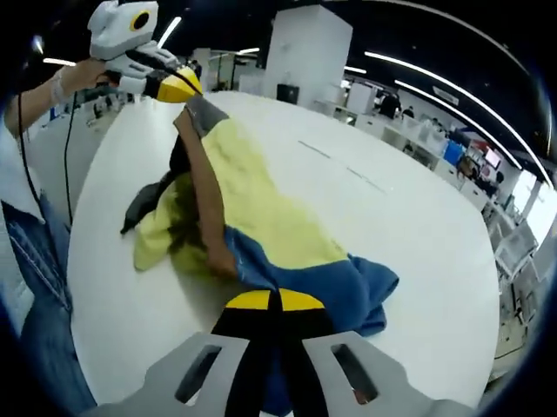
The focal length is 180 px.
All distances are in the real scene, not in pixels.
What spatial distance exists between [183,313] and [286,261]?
10.9 cm

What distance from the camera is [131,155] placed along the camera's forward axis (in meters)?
0.337

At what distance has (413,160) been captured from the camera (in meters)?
0.696

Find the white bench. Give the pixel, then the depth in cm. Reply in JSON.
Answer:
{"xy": [418, 234], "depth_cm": 26.3}

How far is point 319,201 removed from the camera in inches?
11.50

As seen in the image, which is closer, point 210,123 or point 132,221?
point 210,123

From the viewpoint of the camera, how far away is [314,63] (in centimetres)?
221.3

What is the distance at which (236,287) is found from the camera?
161mm

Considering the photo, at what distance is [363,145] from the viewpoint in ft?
2.091

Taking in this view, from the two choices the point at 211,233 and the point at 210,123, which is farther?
the point at 210,123

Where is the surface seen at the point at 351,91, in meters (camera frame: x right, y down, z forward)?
(1.008, -1.576, 1.944)

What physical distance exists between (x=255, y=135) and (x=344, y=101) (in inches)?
96.52

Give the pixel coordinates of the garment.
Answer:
(270, 234)

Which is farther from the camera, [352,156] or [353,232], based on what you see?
[352,156]

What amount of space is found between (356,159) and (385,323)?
45.3 cm

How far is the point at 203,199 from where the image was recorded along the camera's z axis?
0.456ft

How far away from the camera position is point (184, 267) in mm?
164

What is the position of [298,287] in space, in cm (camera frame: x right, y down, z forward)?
(2.0, 6.6, 14.6)

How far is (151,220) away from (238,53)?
7718 mm
